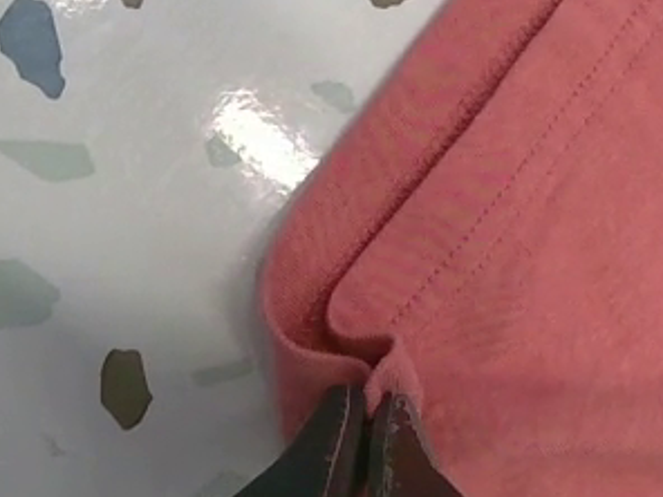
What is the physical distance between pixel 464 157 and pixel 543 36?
0.029 metres

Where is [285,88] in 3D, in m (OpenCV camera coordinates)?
(-0.008, -0.028, 0.155)

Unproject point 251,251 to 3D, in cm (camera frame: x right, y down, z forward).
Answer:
(-1.4, 0.1, 15.6)

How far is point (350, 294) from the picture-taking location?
0.159 metres

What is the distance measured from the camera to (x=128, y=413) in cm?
15.2

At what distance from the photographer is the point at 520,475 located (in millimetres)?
175

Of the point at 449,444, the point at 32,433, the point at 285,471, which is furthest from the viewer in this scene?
the point at 449,444

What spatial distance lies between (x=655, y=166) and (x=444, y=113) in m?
0.050

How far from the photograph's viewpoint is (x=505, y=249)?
16.9cm

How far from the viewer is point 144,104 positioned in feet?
0.486

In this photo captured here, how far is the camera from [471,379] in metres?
0.169

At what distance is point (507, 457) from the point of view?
0.173m

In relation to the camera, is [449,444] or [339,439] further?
[449,444]

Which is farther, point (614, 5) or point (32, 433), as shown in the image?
point (614, 5)

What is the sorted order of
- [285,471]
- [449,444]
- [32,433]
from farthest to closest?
[449,444]
[32,433]
[285,471]

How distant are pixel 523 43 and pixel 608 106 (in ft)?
0.075

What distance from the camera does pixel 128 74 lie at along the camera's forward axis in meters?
0.147

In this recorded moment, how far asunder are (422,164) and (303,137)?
0.023 m

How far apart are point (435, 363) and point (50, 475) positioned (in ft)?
0.231

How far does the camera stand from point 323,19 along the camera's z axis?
0.510 ft

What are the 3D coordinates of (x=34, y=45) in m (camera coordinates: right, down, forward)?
(-0.046, -0.032, 0.143)

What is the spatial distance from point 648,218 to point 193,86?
97 mm
